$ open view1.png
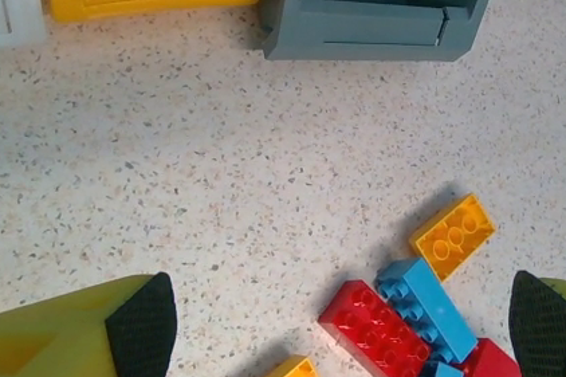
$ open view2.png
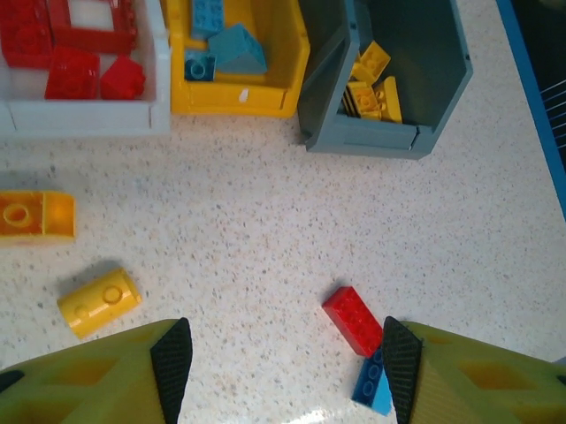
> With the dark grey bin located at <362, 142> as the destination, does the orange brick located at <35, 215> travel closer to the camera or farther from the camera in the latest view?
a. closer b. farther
b
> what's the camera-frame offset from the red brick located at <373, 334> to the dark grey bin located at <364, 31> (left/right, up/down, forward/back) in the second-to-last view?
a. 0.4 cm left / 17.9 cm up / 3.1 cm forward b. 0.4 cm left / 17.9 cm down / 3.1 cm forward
a
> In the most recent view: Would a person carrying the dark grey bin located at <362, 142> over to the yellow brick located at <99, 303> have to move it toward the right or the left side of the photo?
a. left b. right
a
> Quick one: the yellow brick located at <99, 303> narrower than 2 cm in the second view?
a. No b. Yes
a
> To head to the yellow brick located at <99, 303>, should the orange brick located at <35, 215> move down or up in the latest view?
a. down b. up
a
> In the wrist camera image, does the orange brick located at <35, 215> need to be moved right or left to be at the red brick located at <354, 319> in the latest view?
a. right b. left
a
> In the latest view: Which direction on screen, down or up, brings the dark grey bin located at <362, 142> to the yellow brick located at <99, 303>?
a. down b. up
a
